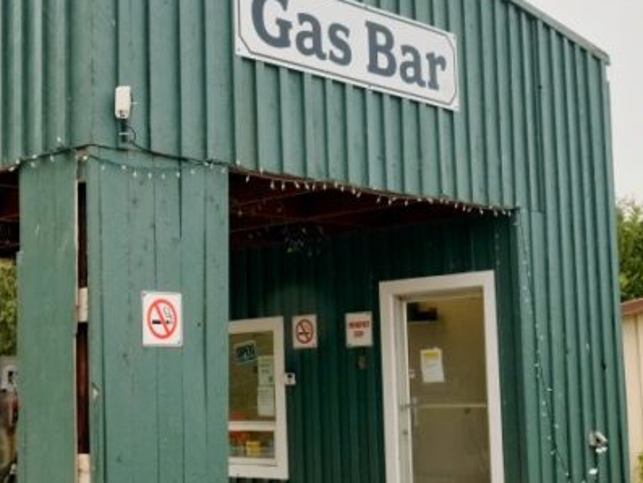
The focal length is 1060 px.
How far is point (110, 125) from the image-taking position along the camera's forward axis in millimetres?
5565

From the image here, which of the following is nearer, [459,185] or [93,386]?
[93,386]

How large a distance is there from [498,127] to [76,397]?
14.7 ft

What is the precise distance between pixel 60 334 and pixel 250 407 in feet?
15.7

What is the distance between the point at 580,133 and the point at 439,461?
3.16 meters

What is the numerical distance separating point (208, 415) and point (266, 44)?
2.32 m

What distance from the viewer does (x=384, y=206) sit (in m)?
8.43

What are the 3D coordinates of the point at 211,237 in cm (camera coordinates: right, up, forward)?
(-63, 2, 604)

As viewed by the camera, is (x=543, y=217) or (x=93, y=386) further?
(x=543, y=217)

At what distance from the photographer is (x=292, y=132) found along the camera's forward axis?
22.0 feet

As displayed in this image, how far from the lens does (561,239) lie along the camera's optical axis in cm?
912

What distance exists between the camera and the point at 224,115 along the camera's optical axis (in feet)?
20.5

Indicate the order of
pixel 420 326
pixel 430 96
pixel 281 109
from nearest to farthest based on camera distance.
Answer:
pixel 281 109 < pixel 430 96 < pixel 420 326

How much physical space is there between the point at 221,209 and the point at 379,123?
1.74 m

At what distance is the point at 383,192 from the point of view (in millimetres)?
7333

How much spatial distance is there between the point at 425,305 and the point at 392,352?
2.02 ft

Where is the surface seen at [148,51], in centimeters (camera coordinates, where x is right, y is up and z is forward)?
(-96, 105, 581)

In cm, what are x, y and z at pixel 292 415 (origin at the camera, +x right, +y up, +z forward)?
(-27, -159, 969)

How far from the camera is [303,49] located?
686 centimetres

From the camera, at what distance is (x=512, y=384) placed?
8.61 meters

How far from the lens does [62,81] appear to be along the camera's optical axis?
5.66 m

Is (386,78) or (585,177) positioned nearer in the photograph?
(386,78)

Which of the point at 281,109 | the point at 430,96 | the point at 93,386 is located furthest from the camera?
the point at 430,96
